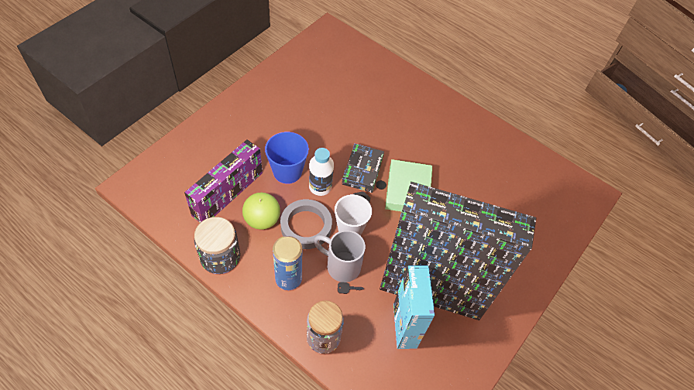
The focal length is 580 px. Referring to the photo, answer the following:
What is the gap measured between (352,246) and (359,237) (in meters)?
0.052

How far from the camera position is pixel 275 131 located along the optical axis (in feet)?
4.453

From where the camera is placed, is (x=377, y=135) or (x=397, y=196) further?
(x=377, y=135)

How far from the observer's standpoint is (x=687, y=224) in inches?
90.31

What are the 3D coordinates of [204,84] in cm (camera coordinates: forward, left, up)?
(251.4, 61.2, 47.5)

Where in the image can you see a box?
[458, 248]

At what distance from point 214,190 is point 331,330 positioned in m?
0.376

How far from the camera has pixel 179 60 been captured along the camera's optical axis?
92.84 inches

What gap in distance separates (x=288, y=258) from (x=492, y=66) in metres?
1.959

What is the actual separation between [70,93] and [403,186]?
1.435 meters

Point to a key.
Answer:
[347, 288]

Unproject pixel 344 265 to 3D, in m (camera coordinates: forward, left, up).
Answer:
(1.101, 0.005, -0.134)

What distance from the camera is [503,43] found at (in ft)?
9.124

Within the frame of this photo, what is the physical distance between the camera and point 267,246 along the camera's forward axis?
1.195m

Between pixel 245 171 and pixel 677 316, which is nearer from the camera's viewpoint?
pixel 245 171

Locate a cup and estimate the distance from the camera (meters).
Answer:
(286, 155), 1.298 meters

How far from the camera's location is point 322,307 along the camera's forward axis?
1013mm

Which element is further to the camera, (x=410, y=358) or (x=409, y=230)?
(x=410, y=358)

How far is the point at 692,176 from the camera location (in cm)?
238.0

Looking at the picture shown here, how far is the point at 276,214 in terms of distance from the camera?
46.56 inches
